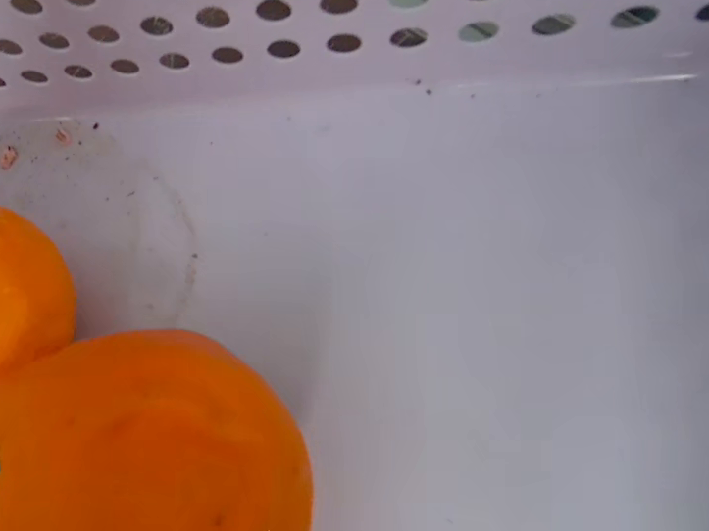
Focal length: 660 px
**Question:** What's the camera depth reading for point x=65, y=419?
**Answer:** About 111mm.

**Question:** Compute the depth of point x=499, y=120 in camera coordinates.
**Answer:** The depth is 189mm.

**Question:** Out of point x=187, y=276 and point x=196, y=505, which one is the farther away?
**Answer:** Point x=187, y=276, it's more distant.

**Question:** I want to know how far point x=65, y=419 is from point x=587, y=29.
**Answer:** approx 139mm

**Question:** What's the z-distance of point x=92, y=243 from the camera?
**Answer:** About 189mm from the camera.

**Question:** How far from point x=187, y=276 is point x=499, y=120?
**Answer:** Straight line: 88mm.

